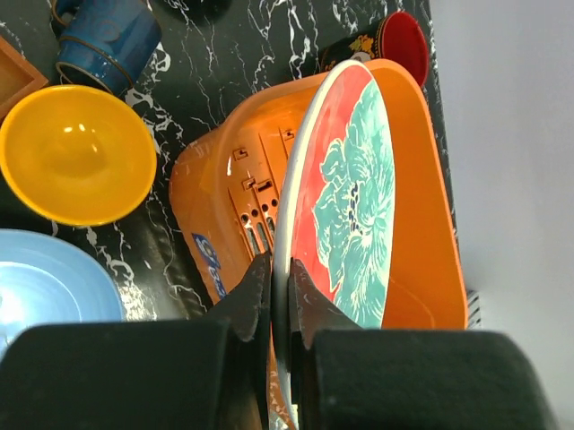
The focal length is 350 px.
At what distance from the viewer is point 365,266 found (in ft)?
0.895

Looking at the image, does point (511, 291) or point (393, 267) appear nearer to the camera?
point (393, 267)

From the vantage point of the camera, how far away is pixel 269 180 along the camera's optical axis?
0.434 metres

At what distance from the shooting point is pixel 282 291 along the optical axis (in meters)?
0.117

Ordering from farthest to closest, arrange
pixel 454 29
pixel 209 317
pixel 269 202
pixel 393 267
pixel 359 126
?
pixel 454 29 → pixel 393 267 → pixel 269 202 → pixel 359 126 → pixel 209 317

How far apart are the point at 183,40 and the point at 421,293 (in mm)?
446

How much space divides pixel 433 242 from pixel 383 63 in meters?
0.235

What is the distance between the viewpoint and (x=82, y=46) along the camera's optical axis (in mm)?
278

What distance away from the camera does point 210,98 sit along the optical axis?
16.03 inches

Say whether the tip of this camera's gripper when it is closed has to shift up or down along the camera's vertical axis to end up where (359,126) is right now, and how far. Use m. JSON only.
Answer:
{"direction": "up", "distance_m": 0.080}

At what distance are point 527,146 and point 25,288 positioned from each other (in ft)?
2.677

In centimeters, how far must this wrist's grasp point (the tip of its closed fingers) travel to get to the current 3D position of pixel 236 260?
10.9

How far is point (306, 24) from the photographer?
19.45 inches

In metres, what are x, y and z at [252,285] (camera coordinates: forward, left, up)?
(0.105, 0.011, -0.020)

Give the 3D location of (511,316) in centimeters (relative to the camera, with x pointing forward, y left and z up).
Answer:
(80.2, -51.8, -22.9)

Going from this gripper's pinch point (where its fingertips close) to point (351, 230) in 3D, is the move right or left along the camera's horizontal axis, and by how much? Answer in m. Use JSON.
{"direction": "right", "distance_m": 0.046}

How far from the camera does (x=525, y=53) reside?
0.637 metres

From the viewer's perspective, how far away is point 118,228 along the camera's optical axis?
350mm

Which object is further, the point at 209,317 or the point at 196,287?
the point at 196,287

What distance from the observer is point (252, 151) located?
1.368ft

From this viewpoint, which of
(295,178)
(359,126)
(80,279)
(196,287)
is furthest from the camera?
(196,287)

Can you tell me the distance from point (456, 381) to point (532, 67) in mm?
799

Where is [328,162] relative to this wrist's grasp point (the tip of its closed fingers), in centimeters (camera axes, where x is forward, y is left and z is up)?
(4.9, -2.5, 5.1)

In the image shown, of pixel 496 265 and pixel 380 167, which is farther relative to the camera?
pixel 496 265

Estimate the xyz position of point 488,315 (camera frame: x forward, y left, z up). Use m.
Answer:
(0.844, -0.487, -0.238)

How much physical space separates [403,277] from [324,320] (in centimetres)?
45.6

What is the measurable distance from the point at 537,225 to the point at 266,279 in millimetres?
786
